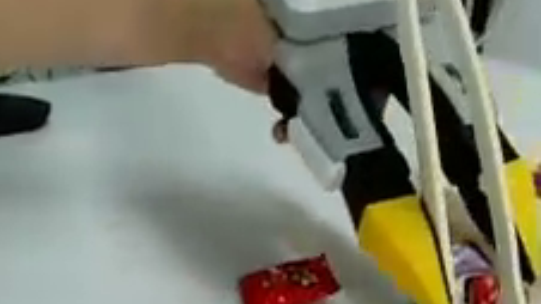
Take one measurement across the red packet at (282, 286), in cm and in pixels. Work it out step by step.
Physical size ~ 4.5 cm
Opposite edges: (240, 296), (334, 276)
Size in the image = sqrt((334 - 240)**2 + (296 - 276)**2) = 96 px
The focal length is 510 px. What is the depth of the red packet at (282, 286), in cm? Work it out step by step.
Distance from the camera = focal length * physical size / size in the image = 510 * 4.5 / 96 = 23.9 cm
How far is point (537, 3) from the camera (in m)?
2.215
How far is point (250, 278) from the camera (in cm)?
24.6
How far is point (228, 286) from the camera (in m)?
0.251
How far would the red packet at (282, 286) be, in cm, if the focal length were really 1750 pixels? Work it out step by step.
Distance from the camera = focal length * physical size / size in the image = 1750 * 4.5 / 96 = 82.0 cm
